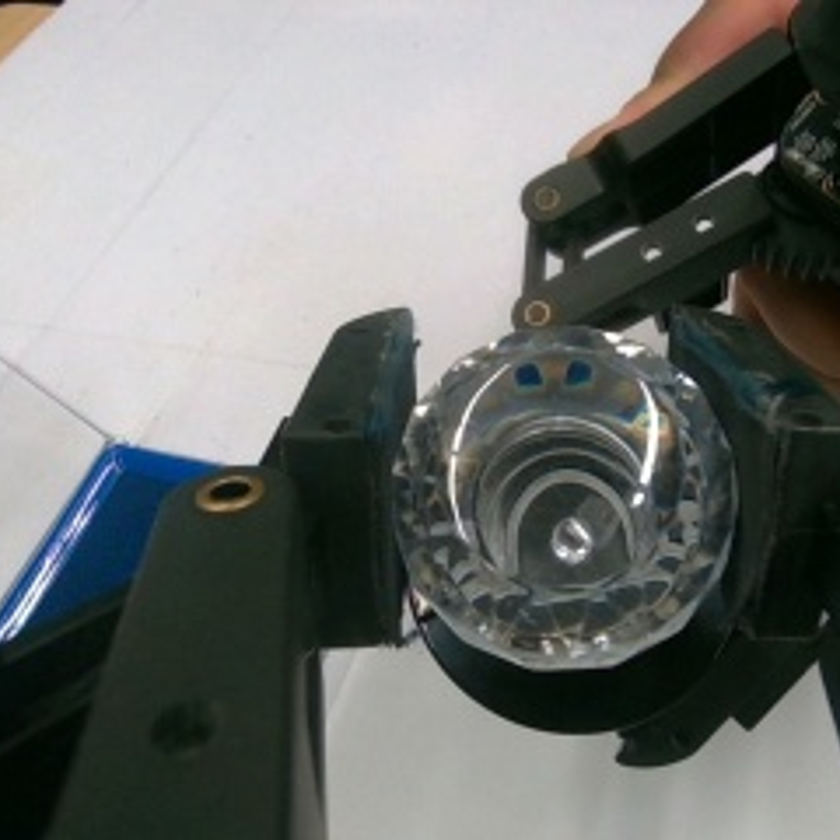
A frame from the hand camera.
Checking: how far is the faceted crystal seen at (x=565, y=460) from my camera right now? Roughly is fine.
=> 9 cm.
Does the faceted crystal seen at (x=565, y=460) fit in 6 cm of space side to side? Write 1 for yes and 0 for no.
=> 1
